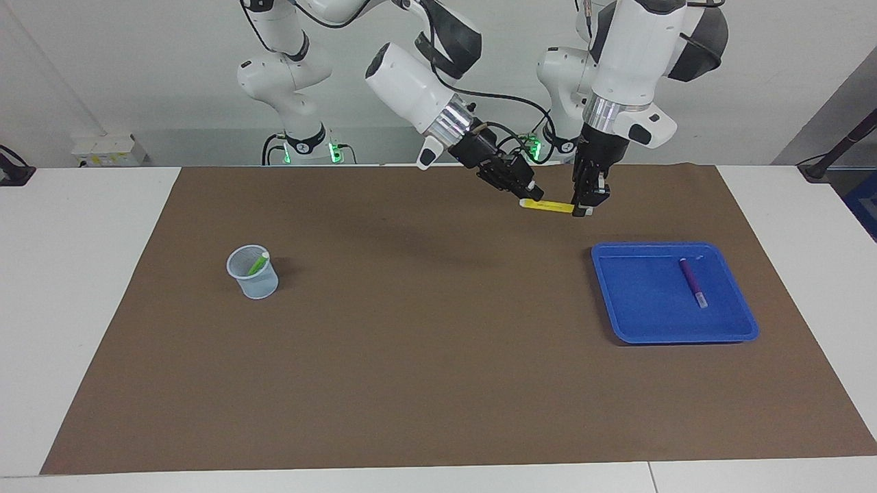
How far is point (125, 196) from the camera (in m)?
1.150
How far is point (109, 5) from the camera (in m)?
1.423
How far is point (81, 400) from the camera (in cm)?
83.9
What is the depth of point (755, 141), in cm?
206.3
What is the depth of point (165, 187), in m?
1.171
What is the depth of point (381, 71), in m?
0.634
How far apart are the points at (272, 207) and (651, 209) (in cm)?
103.9
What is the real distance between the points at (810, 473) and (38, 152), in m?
2.886
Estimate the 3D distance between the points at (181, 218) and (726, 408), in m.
1.349
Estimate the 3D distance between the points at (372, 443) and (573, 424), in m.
0.396
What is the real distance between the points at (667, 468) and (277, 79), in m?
1.234
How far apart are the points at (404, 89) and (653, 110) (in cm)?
36.2
